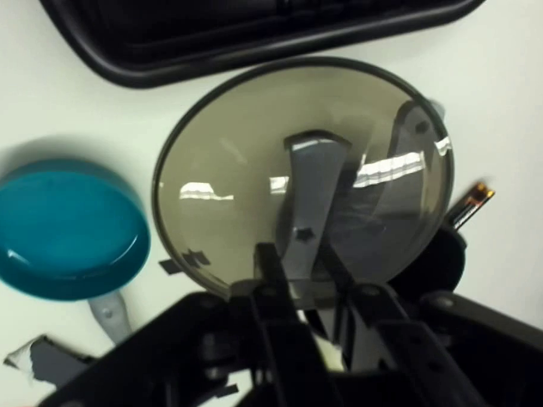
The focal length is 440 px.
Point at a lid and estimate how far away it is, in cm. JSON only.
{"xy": [306, 153], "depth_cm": 14.6}
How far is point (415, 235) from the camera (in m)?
0.173
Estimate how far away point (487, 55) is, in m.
0.300
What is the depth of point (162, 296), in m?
0.389
